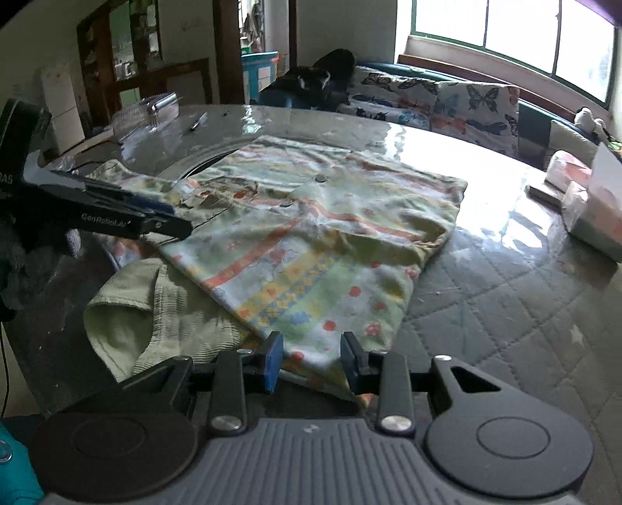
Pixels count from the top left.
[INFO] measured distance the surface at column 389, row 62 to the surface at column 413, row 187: 1.941 metres.
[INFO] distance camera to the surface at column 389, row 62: 1.617 metres.
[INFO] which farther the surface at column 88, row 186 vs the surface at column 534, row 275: The surface at column 534, row 275.
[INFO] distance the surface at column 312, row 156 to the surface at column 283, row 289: 0.266 metres.
